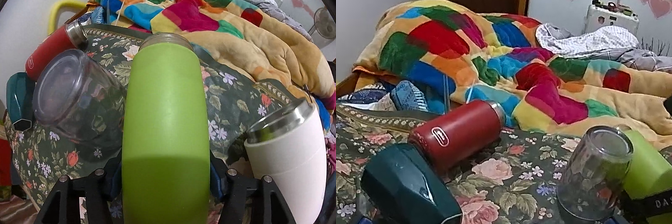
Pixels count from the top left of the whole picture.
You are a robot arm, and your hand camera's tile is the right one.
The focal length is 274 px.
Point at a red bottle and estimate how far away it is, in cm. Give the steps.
Position in the image: (457, 134)
Opposite edges: (447, 113), (473, 154)
Size in the image = sqrt((473 - 447)^2 + (154 - 113)^2) = 49 px
Physical size: about 5.7 cm
Distance = focal length * physical size / size in the image = 274 * 5.7 / 49 = 31.9 cm
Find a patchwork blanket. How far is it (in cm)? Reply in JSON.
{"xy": [488, 54], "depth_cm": 85.1}
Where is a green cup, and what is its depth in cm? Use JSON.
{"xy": [650, 165], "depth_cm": 26.3}
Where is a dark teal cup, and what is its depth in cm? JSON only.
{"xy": [412, 197], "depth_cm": 21.8}
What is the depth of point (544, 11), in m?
1.937
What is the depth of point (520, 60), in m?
0.815
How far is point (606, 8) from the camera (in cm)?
159.1
